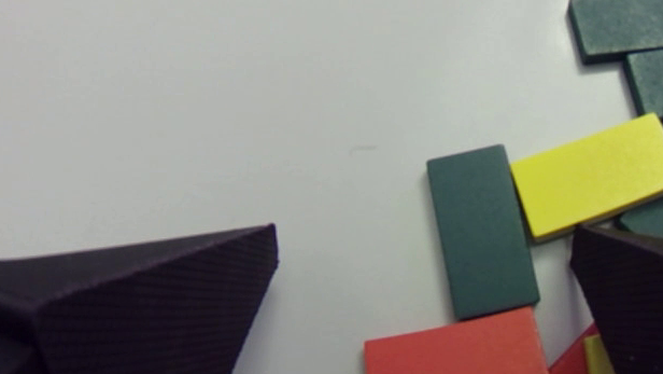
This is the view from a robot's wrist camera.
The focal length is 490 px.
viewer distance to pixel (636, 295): 74 millimetres
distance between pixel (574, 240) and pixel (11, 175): 215 millimetres
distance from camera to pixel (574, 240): 107 millimetres
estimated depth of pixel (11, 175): 183 millimetres
